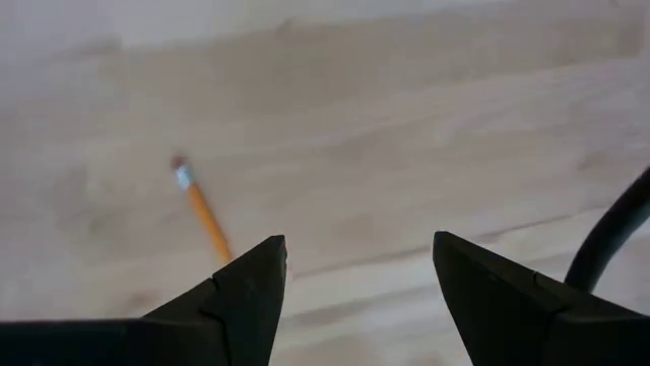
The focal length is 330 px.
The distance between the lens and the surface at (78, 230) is 0.229m.
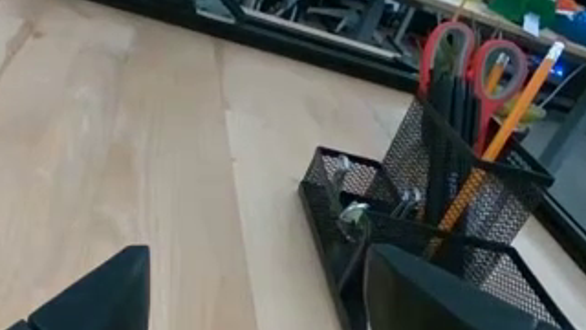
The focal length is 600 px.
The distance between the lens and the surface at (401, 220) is 0.357m.
